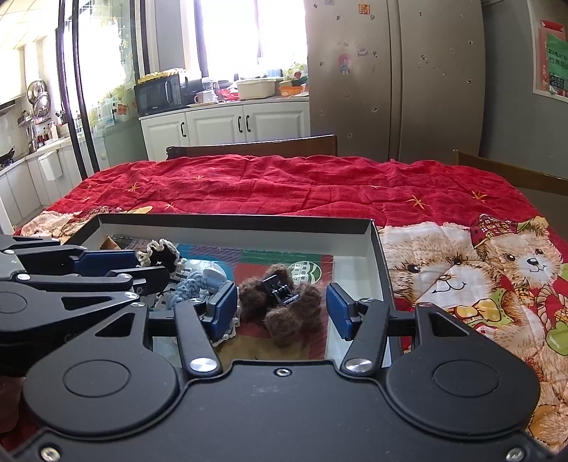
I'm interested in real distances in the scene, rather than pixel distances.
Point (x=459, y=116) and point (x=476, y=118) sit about 11.0 cm from each other.
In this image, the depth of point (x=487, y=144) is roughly 104.0 cm.
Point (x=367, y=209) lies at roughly 31.2 cm from the camera.
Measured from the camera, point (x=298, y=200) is 34.5 cm away.
